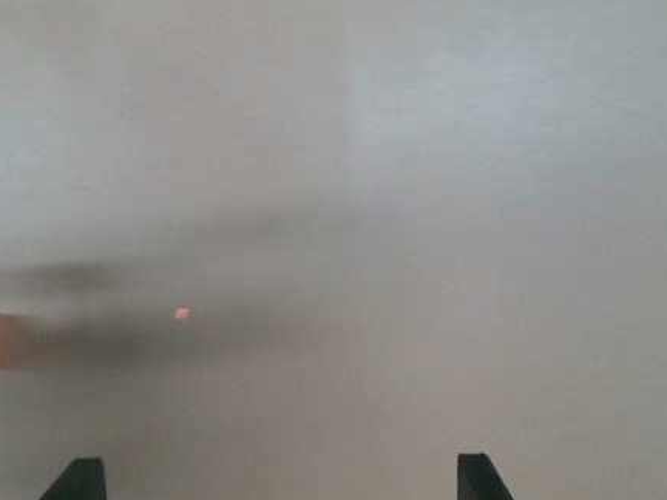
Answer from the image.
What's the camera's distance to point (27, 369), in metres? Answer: 0.602m
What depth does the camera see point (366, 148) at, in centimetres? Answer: 55.4cm
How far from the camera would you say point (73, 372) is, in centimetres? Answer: 60.1cm
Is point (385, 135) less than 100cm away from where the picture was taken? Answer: Yep
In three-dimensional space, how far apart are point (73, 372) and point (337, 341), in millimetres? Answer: 271mm
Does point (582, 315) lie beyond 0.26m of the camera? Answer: Yep
